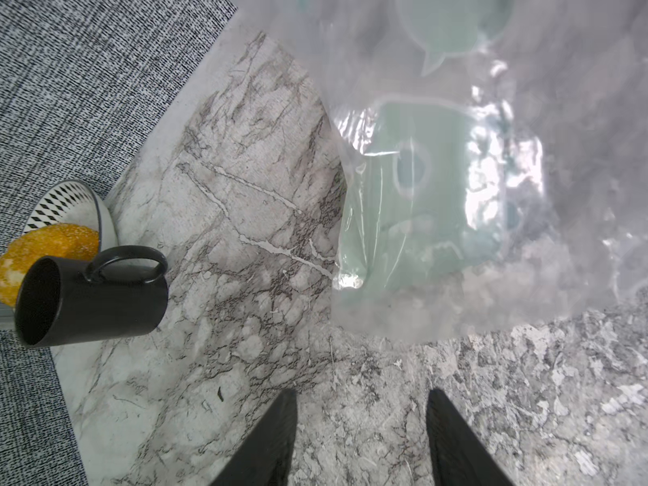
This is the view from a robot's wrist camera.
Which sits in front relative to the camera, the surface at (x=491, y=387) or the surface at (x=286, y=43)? surface at (x=491, y=387)
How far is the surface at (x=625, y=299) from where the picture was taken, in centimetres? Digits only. 15.5
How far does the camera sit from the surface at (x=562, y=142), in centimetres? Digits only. 18.5
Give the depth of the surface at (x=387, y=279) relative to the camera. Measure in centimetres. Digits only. 23.0
